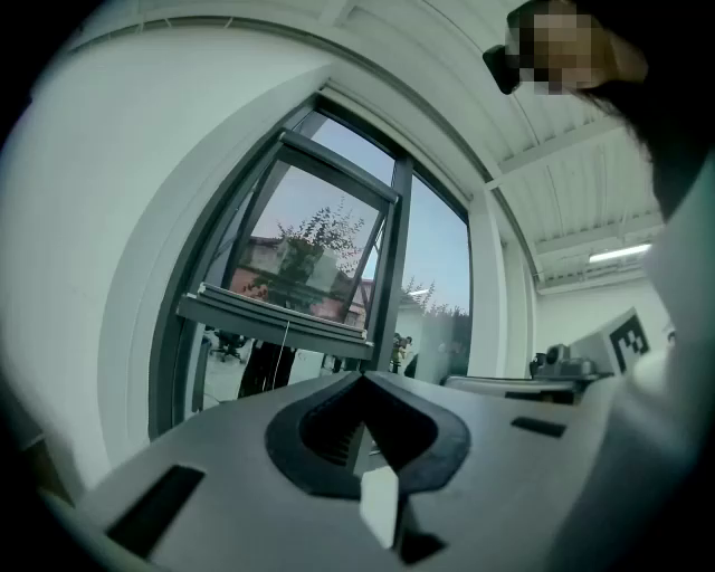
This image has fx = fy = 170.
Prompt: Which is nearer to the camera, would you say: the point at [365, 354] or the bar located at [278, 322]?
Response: bar located at [278, 322]

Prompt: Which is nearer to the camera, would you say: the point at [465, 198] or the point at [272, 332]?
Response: point at [272, 332]

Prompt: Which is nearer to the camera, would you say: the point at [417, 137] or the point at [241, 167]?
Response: point at [241, 167]

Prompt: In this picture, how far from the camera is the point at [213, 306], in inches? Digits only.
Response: 17.9

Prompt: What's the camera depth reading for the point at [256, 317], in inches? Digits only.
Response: 20.4

